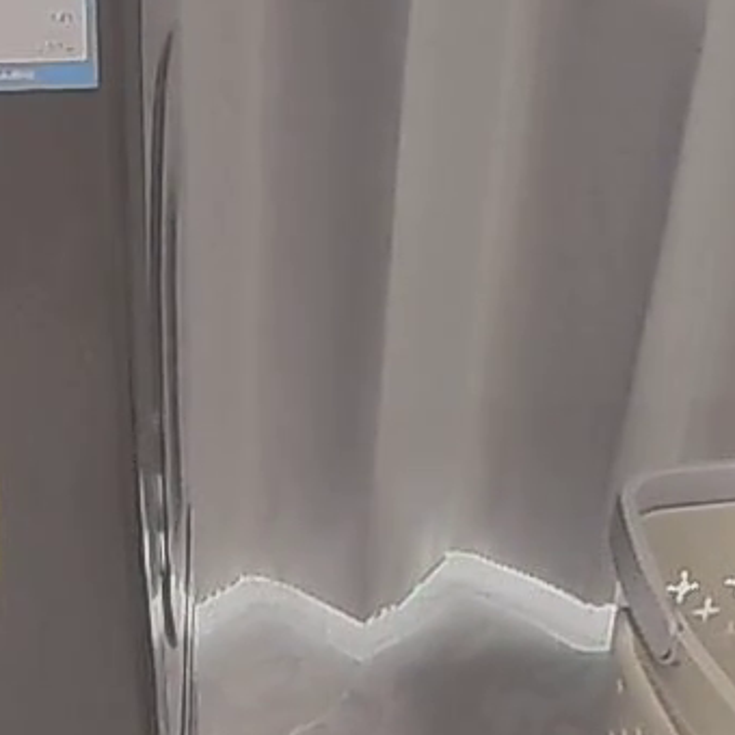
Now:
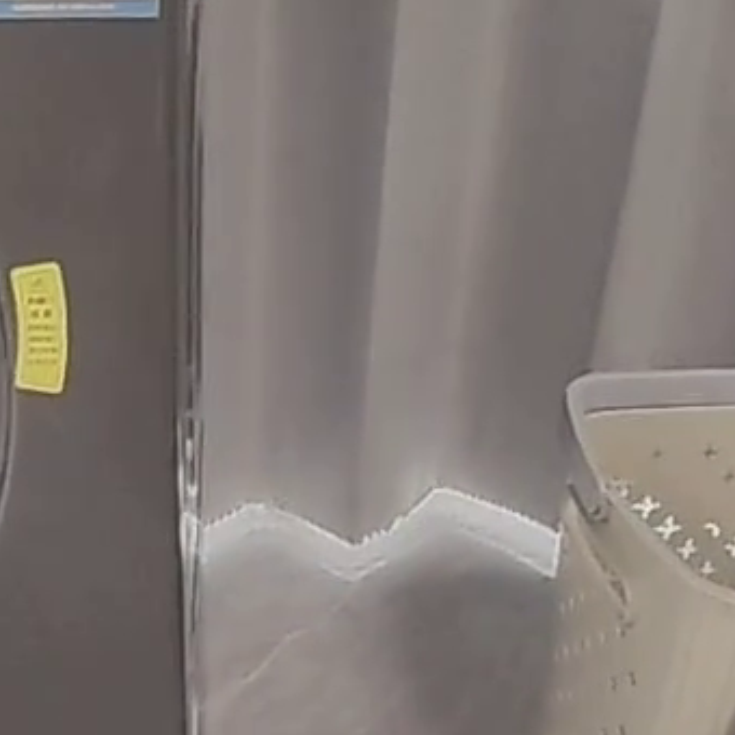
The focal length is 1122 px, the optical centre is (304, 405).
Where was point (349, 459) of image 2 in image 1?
[357, 524]
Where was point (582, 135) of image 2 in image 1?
[617, 166]
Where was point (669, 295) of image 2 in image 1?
[714, 341]
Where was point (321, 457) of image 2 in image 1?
[326, 522]
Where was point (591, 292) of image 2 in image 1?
[626, 341]
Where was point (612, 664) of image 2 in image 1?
out of view
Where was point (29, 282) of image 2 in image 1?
out of view
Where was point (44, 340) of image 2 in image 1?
out of view
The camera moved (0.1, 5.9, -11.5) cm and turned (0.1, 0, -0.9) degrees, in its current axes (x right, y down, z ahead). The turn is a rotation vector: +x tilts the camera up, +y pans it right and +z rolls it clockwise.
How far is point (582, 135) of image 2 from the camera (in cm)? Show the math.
Match in image 1: (617, 166)
Lens distortion: too large to triangulate
Depth by eye ≈ 100.4 cm
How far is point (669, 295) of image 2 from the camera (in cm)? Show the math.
Match in image 1: (714, 341)
Lens distortion: too large to triangulate
Depth by eye ≈ 105.0 cm
